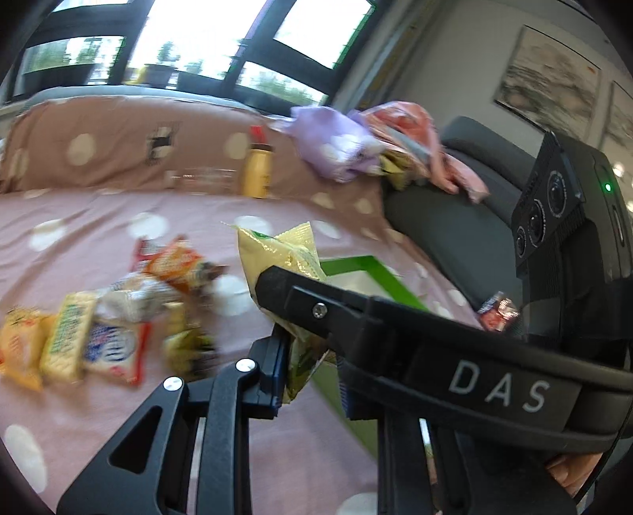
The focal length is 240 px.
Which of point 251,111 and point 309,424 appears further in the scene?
point 251,111

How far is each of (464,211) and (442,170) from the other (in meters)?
0.172

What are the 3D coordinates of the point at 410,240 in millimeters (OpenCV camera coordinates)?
(347, -71, 861)

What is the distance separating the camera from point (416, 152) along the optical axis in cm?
75.0

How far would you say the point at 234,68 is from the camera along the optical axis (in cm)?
85.8

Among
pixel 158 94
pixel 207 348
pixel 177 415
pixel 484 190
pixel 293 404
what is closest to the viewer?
pixel 177 415

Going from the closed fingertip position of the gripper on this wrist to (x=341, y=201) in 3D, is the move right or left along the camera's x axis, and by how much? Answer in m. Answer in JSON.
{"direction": "right", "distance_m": 0.080}

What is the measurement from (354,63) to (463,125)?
775 millimetres

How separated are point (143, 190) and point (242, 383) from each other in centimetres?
50.3

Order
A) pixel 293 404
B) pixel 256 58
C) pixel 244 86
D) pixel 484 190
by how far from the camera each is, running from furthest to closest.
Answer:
1. pixel 244 86
2. pixel 256 58
3. pixel 484 190
4. pixel 293 404

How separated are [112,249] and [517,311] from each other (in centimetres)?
97.1

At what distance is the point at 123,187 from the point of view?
36.9 centimetres

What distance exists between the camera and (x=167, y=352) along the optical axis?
16.8cm

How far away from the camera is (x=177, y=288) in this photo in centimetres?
25.3

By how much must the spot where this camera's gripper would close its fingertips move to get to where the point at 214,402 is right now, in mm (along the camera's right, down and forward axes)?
(-29, 6, -75)

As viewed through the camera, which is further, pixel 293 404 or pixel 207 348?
pixel 293 404

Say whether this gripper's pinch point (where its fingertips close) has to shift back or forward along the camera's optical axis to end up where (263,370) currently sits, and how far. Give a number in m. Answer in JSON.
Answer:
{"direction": "back", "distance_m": 0.057}

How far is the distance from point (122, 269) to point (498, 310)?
2.895 ft

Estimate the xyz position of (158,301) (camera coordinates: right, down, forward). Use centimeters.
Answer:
(-16.5, 4.4, 21.0)

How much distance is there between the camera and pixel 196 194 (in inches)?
18.13

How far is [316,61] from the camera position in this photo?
1.045 metres

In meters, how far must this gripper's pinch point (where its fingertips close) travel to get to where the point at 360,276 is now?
0.308

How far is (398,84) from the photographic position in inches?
44.24

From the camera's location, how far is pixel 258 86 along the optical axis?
1.035 meters

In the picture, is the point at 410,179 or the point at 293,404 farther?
the point at 410,179

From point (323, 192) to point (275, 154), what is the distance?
20.7 cm

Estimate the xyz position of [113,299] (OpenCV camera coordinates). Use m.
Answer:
(-0.207, 0.041, 0.179)
